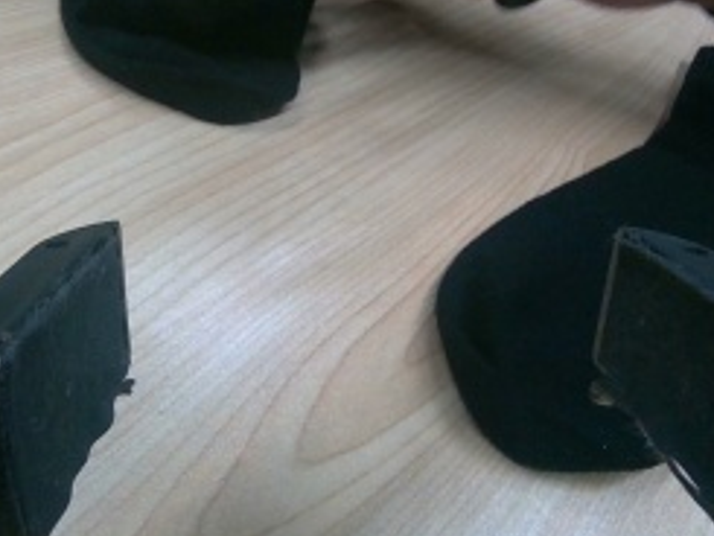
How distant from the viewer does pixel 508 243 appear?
0.197 meters

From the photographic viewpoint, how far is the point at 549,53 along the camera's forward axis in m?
0.294

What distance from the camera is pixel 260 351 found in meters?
0.152

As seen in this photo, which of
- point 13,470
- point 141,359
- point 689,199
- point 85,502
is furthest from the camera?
point 689,199

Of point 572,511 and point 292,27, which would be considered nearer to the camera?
point 572,511

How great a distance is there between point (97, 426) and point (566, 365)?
12.5 cm

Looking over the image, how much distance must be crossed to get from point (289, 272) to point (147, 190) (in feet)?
0.155

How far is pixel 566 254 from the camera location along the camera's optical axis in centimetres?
20.0

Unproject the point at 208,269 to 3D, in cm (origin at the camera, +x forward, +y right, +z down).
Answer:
(16.3, -3.9, 0.0)

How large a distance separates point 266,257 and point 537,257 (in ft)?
0.272

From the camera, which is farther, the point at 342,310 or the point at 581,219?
the point at 581,219

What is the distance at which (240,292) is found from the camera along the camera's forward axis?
16.1 cm

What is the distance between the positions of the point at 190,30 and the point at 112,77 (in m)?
0.030

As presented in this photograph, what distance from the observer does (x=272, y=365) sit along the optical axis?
5.94 inches

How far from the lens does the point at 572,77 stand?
0.285 m

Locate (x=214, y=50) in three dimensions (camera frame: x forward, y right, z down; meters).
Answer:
(0.204, -0.048, -0.072)

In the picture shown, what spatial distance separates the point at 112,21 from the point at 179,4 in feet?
0.081

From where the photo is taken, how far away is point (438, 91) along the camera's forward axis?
249 millimetres

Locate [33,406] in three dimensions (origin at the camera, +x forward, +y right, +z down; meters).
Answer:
(0.067, -0.036, 0.015)

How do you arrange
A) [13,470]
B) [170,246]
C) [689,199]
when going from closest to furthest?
[13,470] → [170,246] → [689,199]

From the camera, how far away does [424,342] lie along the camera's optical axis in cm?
16.9

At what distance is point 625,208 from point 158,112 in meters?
0.161

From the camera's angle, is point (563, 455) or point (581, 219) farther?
point (581, 219)
